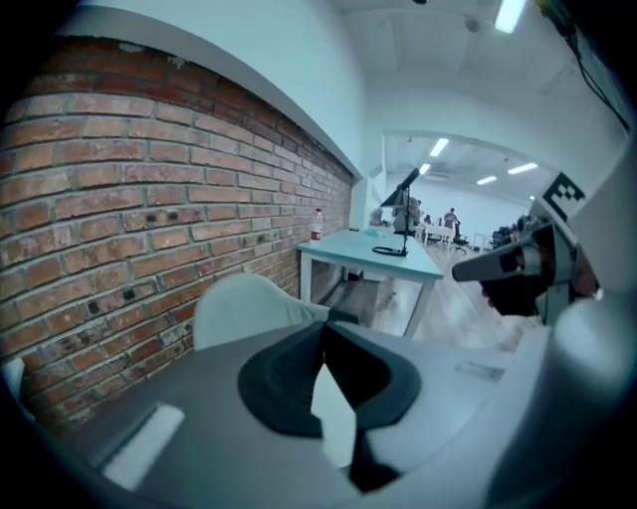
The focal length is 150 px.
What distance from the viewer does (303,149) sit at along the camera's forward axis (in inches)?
30.95

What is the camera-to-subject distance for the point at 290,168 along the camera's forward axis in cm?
72.7

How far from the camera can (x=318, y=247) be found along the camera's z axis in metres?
0.906

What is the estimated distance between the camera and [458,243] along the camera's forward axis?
4.179 meters

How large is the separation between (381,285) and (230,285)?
2.042 meters

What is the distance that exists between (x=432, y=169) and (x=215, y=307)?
6788mm

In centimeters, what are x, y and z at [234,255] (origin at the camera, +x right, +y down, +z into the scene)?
(-32.4, 2.5, 52.8)

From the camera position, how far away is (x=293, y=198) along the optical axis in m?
0.803

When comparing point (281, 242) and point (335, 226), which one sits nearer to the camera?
point (281, 242)

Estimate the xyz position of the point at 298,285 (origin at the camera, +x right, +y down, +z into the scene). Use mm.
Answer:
(-146, 251, 1006)

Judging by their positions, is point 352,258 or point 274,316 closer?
point 274,316

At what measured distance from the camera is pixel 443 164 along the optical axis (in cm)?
407.0

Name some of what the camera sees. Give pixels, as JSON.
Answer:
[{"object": "cushion", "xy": [333, 423]}]

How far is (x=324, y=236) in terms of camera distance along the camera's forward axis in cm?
127.4

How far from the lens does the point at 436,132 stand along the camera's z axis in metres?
1.290

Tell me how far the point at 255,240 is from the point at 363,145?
6.227ft

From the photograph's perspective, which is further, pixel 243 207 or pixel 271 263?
pixel 271 263

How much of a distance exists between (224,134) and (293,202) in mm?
479
